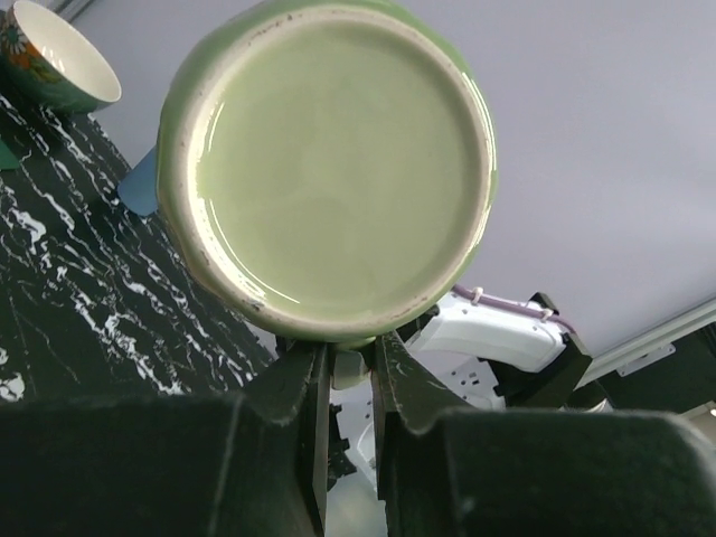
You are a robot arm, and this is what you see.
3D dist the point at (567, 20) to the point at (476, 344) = 55.0 centimeters
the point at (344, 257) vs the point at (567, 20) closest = the point at (344, 257)
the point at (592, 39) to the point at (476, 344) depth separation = 24.3 centimeters
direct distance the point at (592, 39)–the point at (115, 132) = 78.8 centimeters
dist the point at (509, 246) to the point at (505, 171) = 13.0 centimeters
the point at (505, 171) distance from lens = 72.7 centimeters
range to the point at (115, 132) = 74.2 centimeters
